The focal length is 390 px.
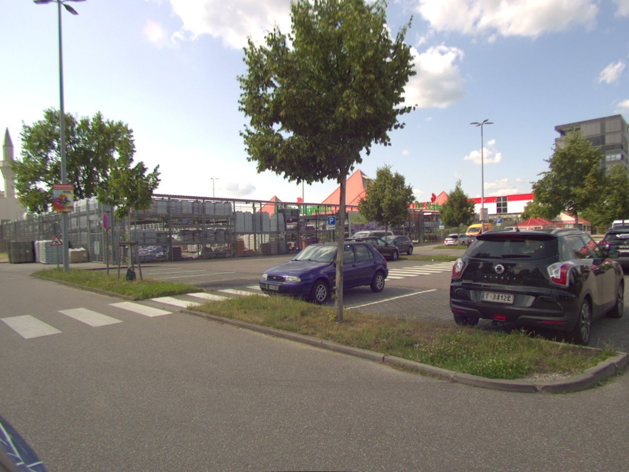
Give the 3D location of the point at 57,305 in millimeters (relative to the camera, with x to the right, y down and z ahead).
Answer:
(-6273, 1651, 9570)

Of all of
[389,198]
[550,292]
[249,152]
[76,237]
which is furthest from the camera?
[76,237]

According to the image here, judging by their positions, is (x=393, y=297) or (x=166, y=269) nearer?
(x=393, y=297)

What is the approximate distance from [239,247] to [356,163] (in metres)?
27.1

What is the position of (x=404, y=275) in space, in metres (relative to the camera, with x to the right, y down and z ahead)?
(3.56, 1.51, 15.51)

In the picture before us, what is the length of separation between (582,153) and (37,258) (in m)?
35.5

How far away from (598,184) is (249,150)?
59.1ft

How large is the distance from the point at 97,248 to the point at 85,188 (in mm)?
42869

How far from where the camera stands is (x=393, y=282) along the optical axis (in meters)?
13.2

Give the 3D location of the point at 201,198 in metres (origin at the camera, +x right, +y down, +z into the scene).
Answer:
(-8.71, -2.85, 30.28)

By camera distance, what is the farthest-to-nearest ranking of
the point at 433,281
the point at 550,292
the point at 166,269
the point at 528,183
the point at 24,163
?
the point at 24,163 → the point at 166,269 → the point at 528,183 → the point at 433,281 → the point at 550,292

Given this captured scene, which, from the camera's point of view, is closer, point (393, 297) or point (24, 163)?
point (393, 297)

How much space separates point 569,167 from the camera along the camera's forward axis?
1837cm

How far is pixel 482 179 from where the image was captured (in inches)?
1544

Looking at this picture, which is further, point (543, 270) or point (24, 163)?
point (24, 163)

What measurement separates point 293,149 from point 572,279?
4.19 metres

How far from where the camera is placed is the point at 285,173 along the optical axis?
278 inches

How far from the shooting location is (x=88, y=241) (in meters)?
28.7

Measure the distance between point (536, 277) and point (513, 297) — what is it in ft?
1.22

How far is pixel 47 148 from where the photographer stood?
61.1 metres

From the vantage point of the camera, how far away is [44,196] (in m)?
58.6

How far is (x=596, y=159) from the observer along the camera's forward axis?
17307mm

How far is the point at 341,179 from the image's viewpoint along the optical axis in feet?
22.0
